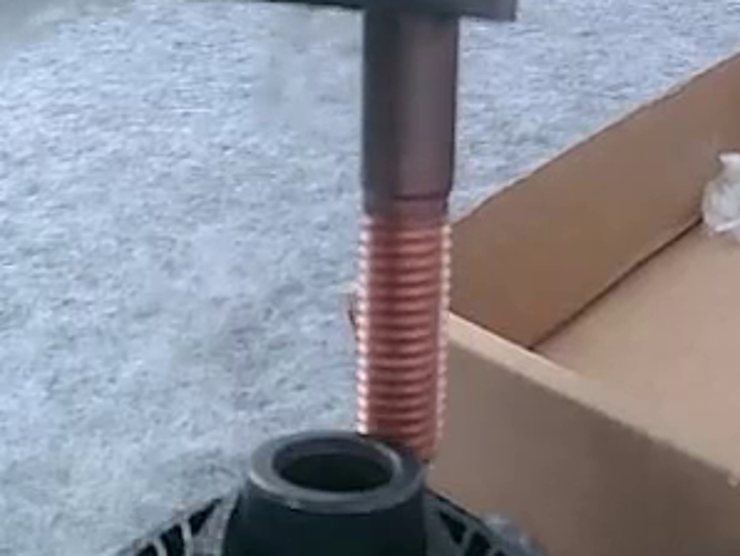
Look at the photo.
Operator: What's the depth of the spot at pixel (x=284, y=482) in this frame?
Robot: 11.6 cm
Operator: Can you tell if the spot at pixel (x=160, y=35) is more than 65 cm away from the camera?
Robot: No
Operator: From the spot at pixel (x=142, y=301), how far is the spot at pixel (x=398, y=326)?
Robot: 17.9 cm
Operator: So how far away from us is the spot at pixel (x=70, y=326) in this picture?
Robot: 28.7 cm
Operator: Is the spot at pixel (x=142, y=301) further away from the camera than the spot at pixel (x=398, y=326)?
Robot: Yes
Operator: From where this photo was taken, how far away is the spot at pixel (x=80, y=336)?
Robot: 28.3 cm
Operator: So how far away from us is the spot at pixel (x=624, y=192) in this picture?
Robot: 26.1 cm
